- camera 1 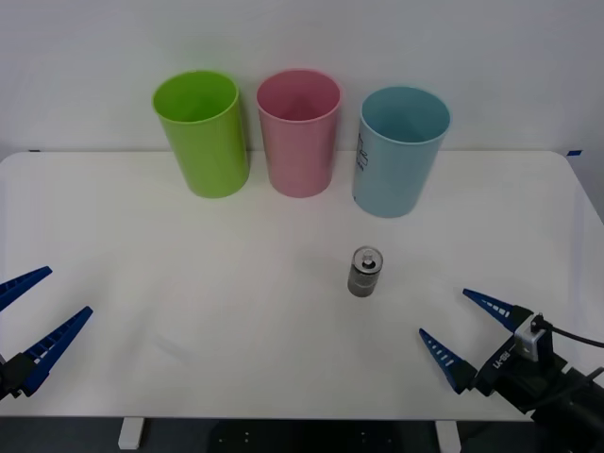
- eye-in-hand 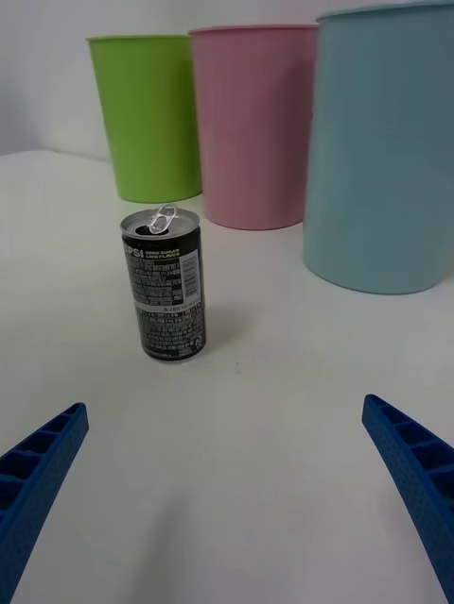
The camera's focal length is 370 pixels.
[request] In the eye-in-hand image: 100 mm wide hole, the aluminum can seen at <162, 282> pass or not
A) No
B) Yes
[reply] B
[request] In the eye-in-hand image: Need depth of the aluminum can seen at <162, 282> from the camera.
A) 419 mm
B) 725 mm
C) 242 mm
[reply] C
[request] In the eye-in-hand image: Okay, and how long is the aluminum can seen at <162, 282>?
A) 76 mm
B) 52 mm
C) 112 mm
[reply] C
